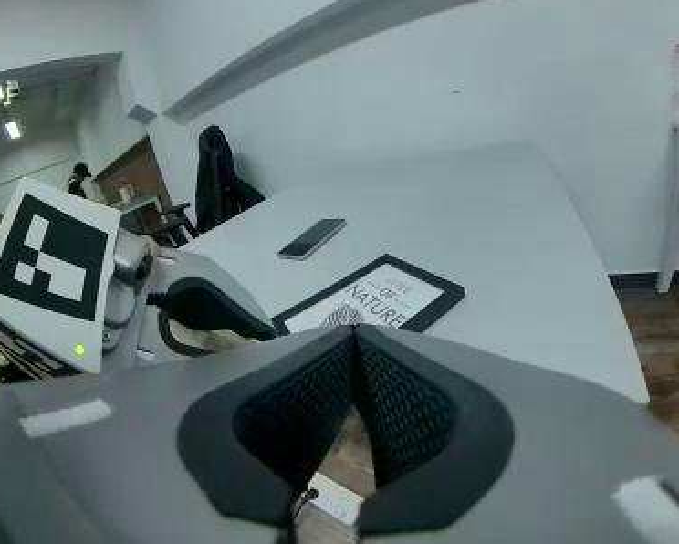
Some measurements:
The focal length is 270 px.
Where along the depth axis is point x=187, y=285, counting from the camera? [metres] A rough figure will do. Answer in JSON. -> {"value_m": 0.20}
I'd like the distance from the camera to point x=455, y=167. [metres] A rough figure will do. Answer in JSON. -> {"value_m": 0.76}
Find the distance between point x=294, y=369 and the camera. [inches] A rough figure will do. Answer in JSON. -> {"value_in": 3}
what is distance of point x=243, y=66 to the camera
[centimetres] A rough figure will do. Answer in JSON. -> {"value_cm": 127}
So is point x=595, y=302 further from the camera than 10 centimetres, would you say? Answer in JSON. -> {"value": true}
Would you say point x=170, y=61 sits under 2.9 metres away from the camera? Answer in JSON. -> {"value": true}
